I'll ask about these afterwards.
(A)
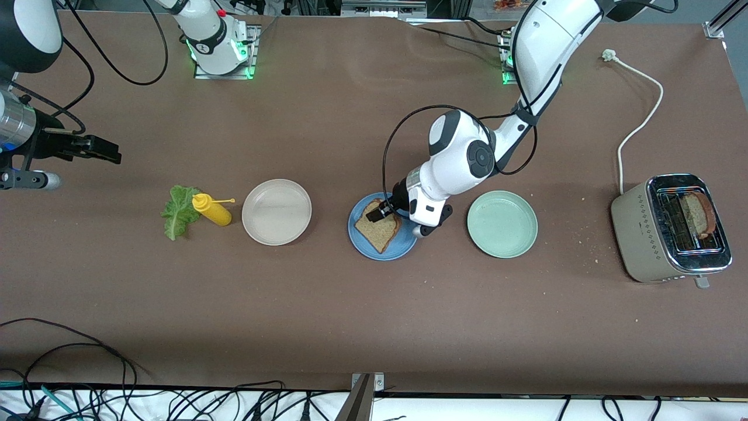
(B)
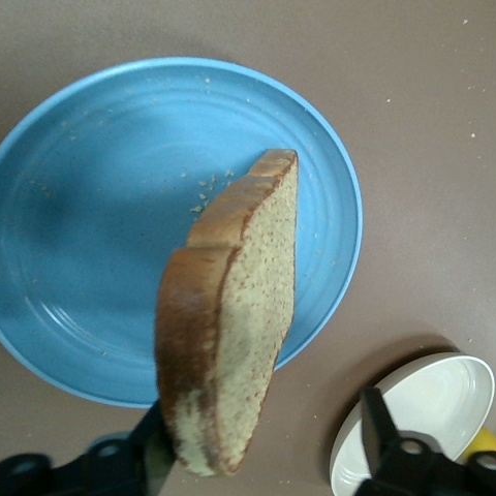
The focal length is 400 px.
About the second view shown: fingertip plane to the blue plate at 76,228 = 1.4 inches.
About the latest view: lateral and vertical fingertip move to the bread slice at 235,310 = 0.2 inches to the left / 2.1 inches up.
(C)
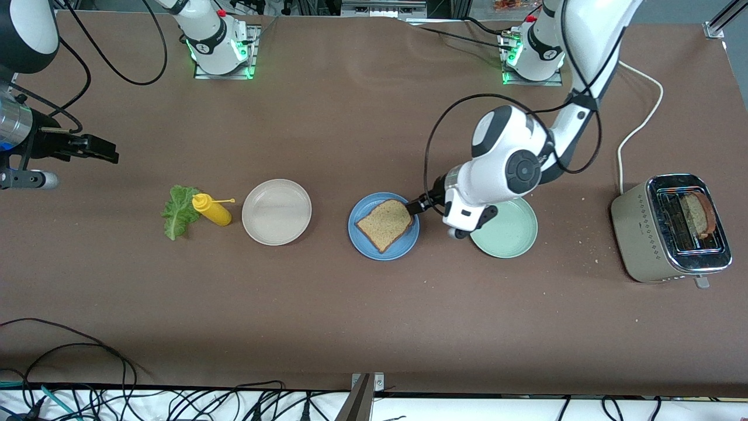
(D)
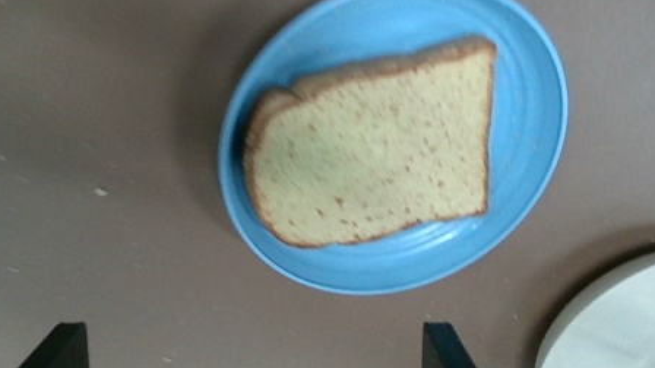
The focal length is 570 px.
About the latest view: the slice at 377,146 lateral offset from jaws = 2.2 inches to the right.
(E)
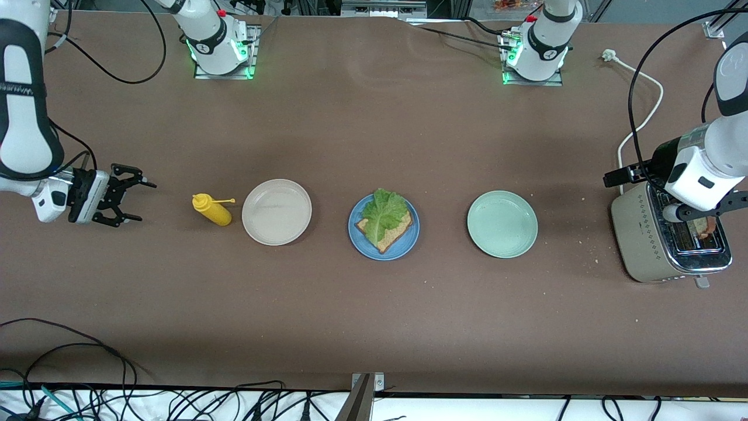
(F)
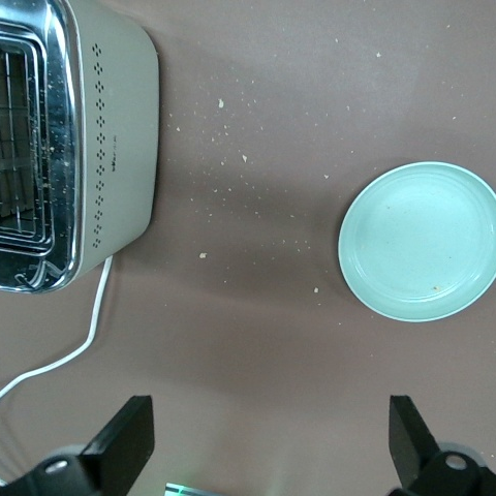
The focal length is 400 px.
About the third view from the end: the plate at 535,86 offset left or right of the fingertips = 5.8 inches to the right.
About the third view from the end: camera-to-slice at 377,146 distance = 12.2 inches.
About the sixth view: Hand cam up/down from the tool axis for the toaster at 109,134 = Up.
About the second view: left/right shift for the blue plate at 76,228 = 3.9 inches to the left.
